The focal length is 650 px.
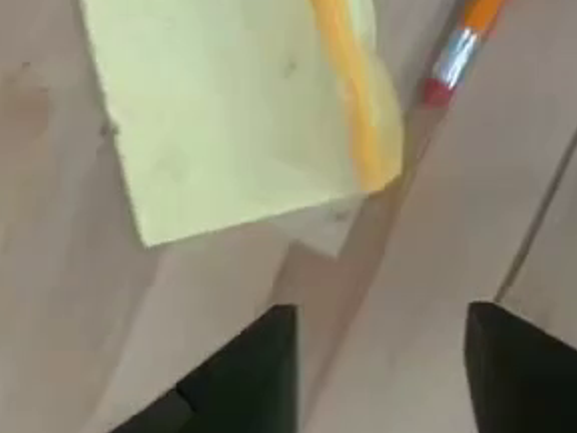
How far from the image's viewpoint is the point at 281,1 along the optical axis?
0.577ft

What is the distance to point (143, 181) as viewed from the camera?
182 millimetres

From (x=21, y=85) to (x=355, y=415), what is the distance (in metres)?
0.129

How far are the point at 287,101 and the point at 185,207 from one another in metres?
0.040

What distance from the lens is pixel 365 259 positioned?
0.581 feet

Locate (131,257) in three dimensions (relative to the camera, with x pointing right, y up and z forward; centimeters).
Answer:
(-4.3, -1.1, 18.4)

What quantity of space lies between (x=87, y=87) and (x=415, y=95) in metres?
0.089

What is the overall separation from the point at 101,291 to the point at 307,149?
70 millimetres

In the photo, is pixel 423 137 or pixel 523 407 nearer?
pixel 523 407

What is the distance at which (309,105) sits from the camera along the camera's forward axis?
0.579ft

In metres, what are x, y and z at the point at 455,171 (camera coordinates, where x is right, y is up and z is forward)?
(0.045, 0.012, 0.173)

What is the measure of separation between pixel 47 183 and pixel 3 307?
37 mm

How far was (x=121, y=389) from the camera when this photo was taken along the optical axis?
186 mm

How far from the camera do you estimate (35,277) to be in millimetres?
187

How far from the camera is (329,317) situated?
0.179m

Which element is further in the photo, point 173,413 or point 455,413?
point 455,413

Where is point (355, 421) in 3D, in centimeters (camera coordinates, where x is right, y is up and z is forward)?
(1.9, -5.7, 17.9)

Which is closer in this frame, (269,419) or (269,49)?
(269,419)

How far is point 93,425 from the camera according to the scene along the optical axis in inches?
7.37

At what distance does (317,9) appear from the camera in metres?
0.175

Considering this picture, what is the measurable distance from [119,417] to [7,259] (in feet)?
0.178
